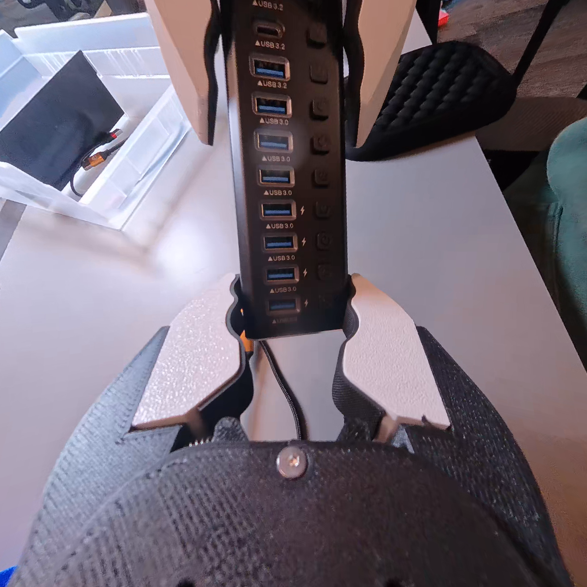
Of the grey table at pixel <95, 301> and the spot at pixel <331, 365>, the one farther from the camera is the grey table at pixel <95, 301>.
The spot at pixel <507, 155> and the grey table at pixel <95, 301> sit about 516 mm from each other.
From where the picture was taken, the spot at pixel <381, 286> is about 202 mm away.
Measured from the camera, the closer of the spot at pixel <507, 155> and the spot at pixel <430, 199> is the spot at pixel <430, 199>.
